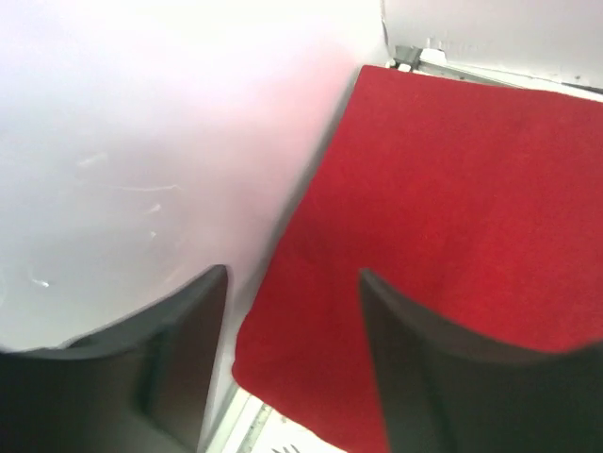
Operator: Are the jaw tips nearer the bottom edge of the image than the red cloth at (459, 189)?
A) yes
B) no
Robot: A)
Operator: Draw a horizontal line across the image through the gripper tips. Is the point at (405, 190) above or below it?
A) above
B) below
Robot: A)
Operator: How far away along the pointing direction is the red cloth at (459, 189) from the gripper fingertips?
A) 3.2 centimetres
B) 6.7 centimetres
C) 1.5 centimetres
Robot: B)
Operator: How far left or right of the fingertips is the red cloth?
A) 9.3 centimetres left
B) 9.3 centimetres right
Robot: B)
